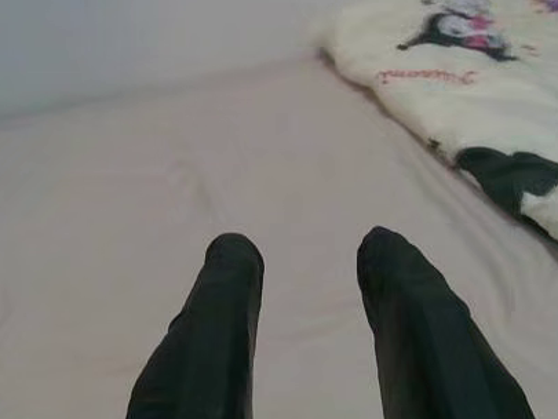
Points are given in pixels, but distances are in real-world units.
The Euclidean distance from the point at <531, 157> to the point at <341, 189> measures 0.229 m.
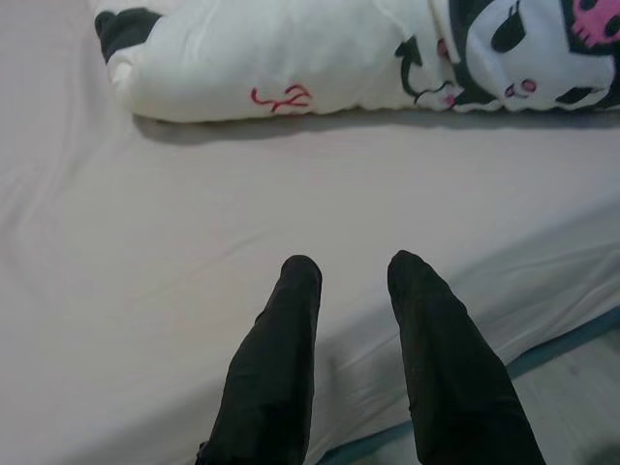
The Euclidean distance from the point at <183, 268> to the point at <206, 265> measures 0.017 m.
